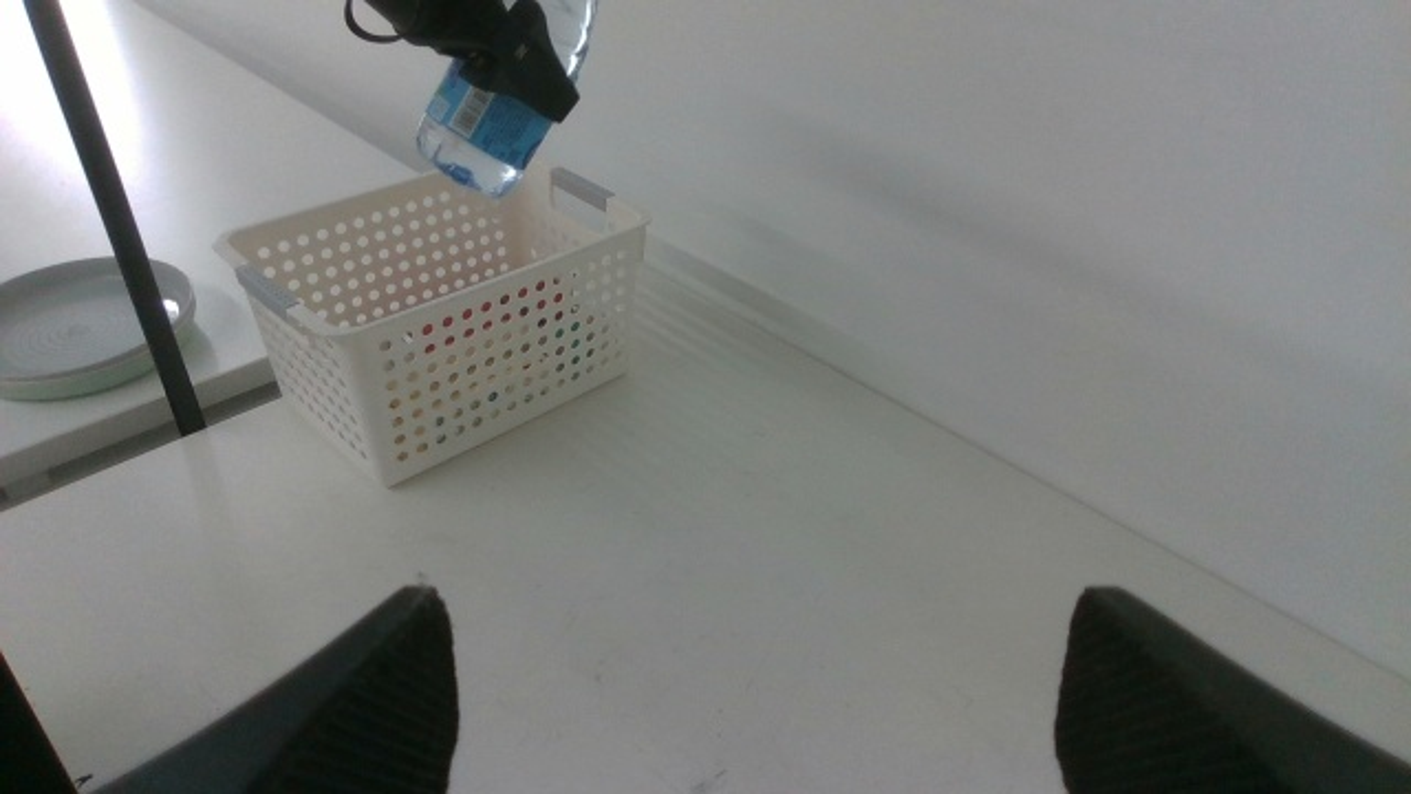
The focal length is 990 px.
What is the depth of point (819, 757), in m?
0.542
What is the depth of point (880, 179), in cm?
74.2
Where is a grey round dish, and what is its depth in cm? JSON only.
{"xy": [78, 327], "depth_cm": 82.2}
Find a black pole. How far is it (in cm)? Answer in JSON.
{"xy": [122, 221], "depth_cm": 63.5}
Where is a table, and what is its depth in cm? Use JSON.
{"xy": [882, 552], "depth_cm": 67.6}
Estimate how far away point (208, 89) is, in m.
1.320
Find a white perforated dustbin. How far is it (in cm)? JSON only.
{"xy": [442, 320], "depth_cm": 66.0}
